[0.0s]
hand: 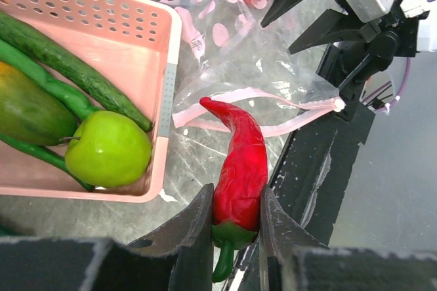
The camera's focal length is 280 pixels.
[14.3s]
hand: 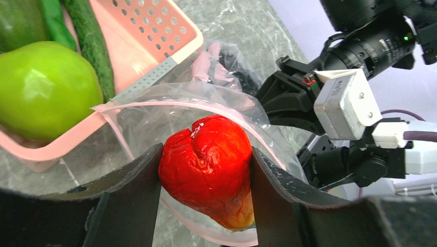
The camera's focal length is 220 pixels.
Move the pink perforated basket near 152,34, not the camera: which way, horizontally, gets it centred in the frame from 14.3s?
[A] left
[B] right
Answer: B
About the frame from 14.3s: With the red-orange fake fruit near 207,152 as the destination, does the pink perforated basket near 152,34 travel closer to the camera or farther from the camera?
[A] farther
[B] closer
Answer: B
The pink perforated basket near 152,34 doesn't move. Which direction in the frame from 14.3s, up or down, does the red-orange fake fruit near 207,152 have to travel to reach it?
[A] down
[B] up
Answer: B
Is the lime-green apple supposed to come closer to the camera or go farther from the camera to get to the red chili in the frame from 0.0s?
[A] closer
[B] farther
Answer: A
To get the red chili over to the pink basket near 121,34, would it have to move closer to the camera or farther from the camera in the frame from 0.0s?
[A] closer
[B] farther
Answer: B
